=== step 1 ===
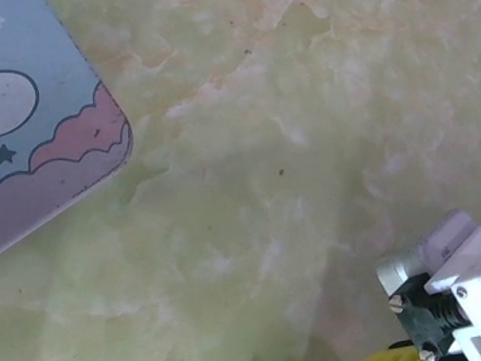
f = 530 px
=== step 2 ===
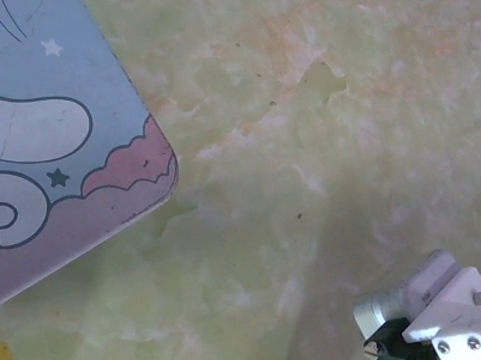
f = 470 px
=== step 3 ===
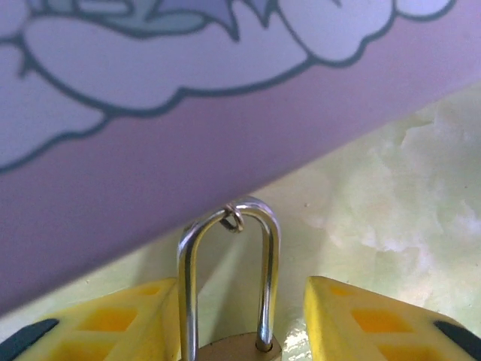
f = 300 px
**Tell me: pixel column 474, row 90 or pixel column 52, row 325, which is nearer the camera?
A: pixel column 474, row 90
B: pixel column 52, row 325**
B: pixel column 52, row 325

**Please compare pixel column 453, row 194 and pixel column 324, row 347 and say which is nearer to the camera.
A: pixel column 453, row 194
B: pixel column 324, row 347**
B: pixel column 324, row 347

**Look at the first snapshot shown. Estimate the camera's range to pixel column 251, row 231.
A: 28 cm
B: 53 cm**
A: 28 cm

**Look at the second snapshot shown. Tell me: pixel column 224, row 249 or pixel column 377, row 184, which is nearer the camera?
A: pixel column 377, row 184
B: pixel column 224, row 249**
B: pixel column 224, row 249

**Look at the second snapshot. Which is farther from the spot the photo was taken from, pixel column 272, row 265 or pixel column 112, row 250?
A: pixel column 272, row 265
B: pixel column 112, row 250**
A: pixel column 272, row 265

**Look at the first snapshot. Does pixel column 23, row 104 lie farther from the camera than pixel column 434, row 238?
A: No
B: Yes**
A: No

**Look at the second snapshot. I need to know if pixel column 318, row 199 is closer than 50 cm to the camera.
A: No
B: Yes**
B: Yes

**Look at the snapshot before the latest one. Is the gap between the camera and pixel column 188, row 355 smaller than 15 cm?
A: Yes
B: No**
B: No

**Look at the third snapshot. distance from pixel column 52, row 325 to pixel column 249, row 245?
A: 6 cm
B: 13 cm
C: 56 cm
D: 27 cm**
A: 6 cm

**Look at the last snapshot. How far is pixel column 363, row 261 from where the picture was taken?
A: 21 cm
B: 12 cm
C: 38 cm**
B: 12 cm

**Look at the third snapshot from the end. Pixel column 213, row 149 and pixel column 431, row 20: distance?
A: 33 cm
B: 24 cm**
B: 24 cm

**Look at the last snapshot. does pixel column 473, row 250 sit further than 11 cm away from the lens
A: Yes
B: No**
A: Yes

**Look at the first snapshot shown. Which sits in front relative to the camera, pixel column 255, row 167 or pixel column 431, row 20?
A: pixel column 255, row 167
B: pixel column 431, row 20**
A: pixel column 255, row 167

